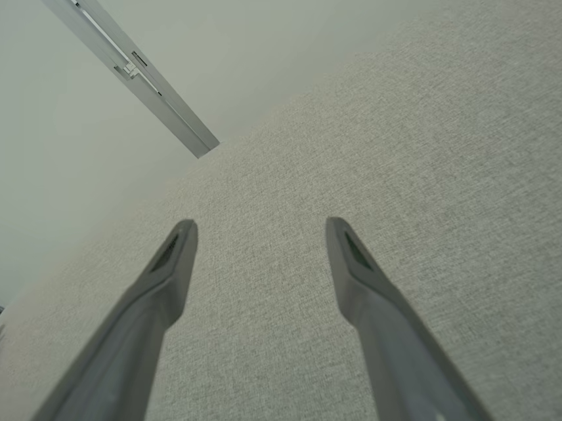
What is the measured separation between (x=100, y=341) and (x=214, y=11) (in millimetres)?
654

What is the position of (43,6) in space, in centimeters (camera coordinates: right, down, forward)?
(-42.6, -37.0, 52.2)

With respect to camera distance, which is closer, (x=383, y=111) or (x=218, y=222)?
(x=383, y=111)

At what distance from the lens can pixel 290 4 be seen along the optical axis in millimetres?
588

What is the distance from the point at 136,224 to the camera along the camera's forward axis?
40.2 centimetres

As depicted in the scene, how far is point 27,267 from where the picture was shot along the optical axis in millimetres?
927

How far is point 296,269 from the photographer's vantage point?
0.213 m

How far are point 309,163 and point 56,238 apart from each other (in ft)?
2.970

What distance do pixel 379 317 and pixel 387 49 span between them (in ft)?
1.105

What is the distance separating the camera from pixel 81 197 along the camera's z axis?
0.795 m

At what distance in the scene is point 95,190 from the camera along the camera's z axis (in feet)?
2.577

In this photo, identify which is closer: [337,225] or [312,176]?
[337,225]

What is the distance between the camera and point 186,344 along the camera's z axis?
0.225m

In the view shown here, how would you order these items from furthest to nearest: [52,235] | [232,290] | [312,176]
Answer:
[52,235], [312,176], [232,290]

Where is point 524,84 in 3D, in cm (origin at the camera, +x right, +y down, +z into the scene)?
(15.3, -7.9, 21.2)

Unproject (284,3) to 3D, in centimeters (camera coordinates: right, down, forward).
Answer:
(0.7, -38.3, 58.7)

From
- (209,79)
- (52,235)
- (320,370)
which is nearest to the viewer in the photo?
(320,370)

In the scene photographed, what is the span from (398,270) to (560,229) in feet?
0.237

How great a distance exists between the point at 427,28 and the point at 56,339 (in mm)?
502

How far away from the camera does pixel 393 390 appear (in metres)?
0.064

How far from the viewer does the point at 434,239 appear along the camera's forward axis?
0.595 feet

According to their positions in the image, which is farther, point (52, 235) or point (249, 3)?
point (52, 235)

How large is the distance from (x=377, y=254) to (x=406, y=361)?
130mm
